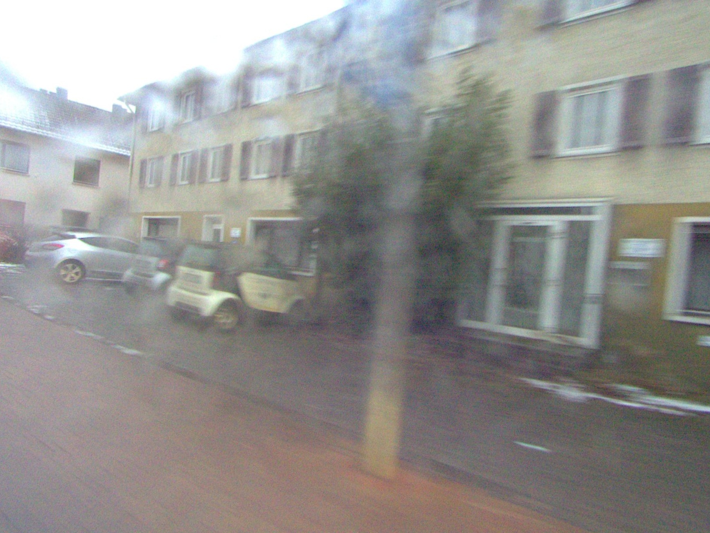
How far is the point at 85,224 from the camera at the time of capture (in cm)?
2384

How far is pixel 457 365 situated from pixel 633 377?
291 centimetres

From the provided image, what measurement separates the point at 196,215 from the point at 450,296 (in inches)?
463

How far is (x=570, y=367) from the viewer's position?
658 centimetres

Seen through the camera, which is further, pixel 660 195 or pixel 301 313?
pixel 301 313

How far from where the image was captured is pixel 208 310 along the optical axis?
295 inches

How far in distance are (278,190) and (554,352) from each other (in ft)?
29.9

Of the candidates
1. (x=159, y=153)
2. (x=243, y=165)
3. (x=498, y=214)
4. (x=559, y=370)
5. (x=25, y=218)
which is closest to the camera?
(x=559, y=370)

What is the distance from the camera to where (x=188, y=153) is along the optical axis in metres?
17.3

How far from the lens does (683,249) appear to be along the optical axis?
7.03m

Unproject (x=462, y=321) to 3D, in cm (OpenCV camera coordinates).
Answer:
(219, 109, 890)

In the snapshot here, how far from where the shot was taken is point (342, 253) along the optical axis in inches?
316

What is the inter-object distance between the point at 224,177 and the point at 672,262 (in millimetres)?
13075

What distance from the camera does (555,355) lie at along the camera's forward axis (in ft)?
22.0

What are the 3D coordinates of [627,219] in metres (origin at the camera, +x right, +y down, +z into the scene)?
(4.71, -0.77, 7.59)

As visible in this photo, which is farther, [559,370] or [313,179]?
[313,179]

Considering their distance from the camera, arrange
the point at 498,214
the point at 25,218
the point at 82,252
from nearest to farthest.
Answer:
the point at 498,214, the point at 82,252, the point at 25,218

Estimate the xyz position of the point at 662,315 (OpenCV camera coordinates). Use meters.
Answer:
(5.06, 0.78, 7.18)

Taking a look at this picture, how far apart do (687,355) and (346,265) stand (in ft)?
18.9

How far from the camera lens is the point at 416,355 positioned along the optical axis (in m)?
7.31

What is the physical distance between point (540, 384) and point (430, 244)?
2702mm

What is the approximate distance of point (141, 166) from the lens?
1945 cm

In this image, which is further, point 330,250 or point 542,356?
point 330,250
